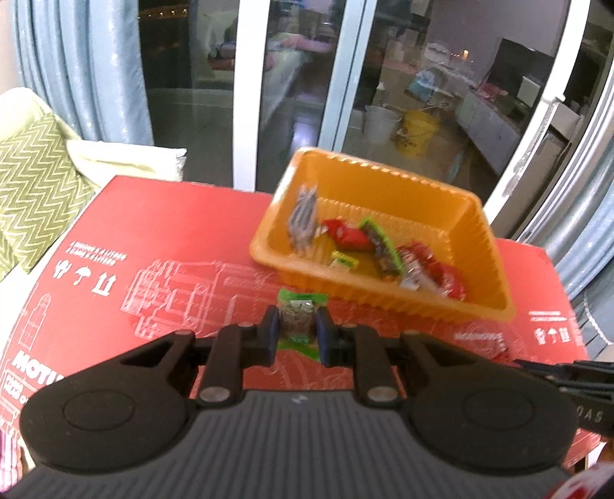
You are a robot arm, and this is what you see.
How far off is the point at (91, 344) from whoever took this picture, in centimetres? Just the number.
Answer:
20.9
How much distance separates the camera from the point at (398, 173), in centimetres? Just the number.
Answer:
36.4
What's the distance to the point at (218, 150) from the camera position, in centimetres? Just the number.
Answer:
125.3
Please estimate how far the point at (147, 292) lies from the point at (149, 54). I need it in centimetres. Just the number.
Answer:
107.0
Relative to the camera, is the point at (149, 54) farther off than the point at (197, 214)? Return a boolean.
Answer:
true
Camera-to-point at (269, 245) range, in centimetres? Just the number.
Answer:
25.1
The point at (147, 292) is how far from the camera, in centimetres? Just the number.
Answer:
26.2
